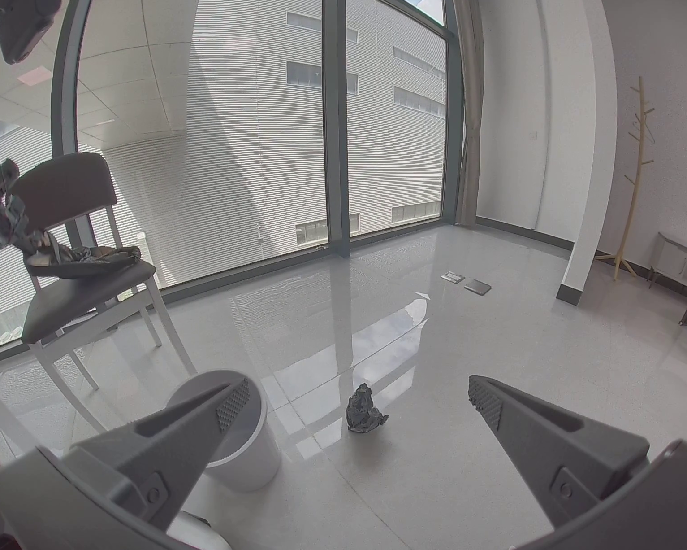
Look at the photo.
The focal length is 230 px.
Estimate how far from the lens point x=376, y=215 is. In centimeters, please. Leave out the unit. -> 185.9
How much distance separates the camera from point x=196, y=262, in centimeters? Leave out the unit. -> 120.8
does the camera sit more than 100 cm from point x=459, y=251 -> Yes
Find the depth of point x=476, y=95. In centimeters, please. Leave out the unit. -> 167.7
